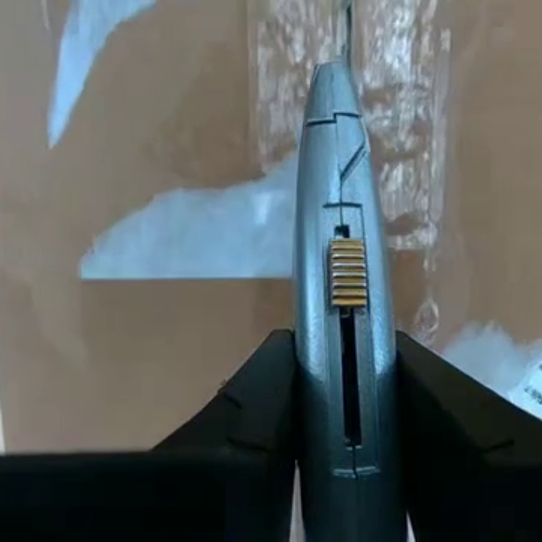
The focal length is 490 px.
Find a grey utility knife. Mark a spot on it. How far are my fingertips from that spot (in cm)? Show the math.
Where the fingertips would meet: at (341, 355), depth ~ 10.9 cm
Grey utility knife: at (342, 271), depth ~ 8.6 cm
Ahead = object depth - fingertip depth = 8.6 - 10.9 = -2.3 cm
Right of the fingertips ~ -0.2 cm
Down from the fingertips ~ -1.9 cm
Distance = sqrt(ahead**2 + right**2 + down**2) = sqrt((-2.3)**2 + (-0.2)**2 + (-1.9)**2) = 3.0 cm
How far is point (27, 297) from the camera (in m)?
0.142
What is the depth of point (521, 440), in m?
0.061
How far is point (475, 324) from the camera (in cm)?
13.6
